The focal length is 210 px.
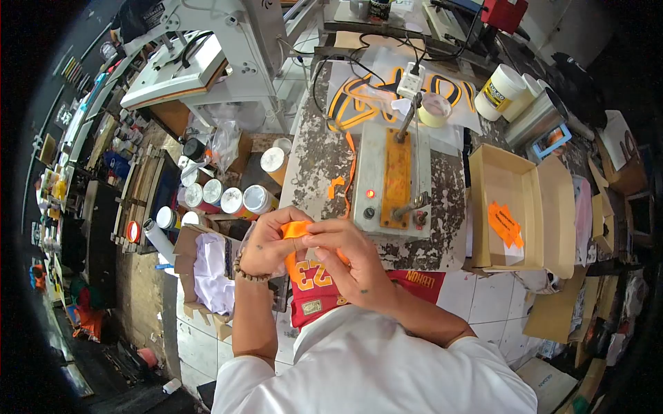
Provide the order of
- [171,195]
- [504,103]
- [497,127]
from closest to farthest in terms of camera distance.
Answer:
[504,103] → [497,127] → [171,195]

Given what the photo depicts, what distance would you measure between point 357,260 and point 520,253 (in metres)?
0.470

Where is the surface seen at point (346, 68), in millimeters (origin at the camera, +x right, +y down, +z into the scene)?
(8, -389, 499)

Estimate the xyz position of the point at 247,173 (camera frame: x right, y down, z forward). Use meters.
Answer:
(-0.442, -0.159, 0.901)

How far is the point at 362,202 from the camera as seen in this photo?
0.297 m

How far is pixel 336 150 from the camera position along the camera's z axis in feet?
1.486

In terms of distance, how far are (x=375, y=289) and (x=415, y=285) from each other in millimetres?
370

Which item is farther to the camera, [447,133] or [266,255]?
[447,133]

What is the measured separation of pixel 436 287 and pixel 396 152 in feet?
1.541

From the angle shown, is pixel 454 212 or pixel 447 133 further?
pixel 447 133

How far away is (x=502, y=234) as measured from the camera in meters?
0.405

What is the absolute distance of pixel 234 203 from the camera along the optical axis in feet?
2.212

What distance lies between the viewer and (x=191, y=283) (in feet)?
1.971

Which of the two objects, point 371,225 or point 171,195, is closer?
point 371,225

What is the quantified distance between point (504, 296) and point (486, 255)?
4.064 ft

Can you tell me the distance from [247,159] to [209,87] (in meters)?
0.436

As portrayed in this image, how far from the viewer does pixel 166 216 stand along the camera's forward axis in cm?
65.4

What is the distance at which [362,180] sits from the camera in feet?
1.004

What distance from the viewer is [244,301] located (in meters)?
0.302

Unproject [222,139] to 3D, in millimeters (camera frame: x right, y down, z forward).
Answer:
(-509, -286, 757)

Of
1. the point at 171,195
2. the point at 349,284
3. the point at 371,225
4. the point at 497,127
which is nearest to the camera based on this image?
the point at 349,284

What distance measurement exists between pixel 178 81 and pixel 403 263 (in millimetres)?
837

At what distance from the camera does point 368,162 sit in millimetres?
312
